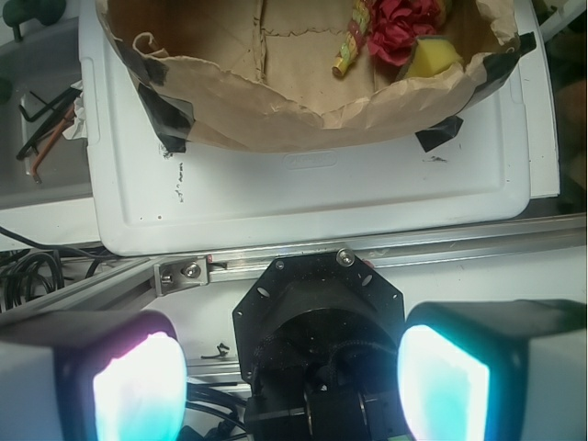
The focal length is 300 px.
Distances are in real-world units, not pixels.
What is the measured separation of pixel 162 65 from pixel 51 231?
26.1cm

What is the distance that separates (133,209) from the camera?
0.287m

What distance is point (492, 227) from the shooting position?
0.278 meters

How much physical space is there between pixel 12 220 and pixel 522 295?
54.4 centimetres

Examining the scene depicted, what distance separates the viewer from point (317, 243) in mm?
281

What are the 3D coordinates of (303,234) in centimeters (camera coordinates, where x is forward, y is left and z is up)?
(28.2, -2.2, -1.0)

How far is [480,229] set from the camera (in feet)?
0.912

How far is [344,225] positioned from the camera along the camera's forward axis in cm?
28.1

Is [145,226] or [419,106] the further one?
[145,226]

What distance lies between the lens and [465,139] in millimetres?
280

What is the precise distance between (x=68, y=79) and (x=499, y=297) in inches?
19.72

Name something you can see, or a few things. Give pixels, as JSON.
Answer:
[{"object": "aluminium rail", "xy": [367, 258]}]

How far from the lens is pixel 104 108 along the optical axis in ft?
0.940

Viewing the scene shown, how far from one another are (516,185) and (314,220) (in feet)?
0.656

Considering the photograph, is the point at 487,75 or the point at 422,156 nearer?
the point at 487,75

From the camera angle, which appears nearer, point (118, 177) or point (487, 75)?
point (487, 75)

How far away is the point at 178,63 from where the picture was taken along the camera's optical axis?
0.486ft

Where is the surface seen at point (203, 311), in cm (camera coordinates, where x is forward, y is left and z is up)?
(29.0, 7.3, -8.5)
